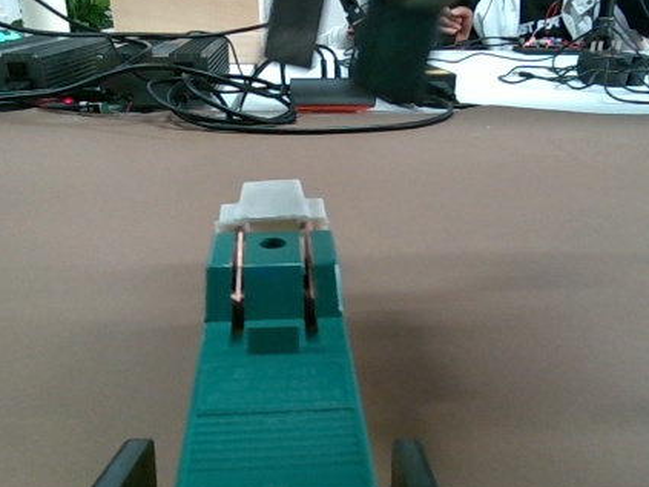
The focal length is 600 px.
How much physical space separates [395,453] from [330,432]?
18mm

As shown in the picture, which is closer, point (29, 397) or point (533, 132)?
point (29, 397)

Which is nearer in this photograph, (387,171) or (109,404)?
(109,404)

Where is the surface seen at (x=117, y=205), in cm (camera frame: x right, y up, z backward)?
(-12.8, 2.4, -36.8)

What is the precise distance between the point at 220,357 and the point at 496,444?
0.087 m

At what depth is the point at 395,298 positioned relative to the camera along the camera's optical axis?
26.0 cm

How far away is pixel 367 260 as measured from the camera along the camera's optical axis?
0.297m

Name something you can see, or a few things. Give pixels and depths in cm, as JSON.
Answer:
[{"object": "load switch", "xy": [275, 400], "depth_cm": 14.9}]

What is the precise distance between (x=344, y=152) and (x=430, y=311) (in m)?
0.254

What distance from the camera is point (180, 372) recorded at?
210 mm

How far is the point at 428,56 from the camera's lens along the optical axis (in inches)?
7.72

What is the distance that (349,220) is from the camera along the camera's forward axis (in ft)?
1.134

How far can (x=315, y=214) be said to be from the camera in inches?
8.26

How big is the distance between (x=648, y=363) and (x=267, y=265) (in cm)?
14.5

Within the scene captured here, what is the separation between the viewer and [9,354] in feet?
0.719

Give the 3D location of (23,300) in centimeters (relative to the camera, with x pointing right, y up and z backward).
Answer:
(-13.1, -2.5, -25.7)

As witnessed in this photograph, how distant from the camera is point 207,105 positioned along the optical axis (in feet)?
2.021
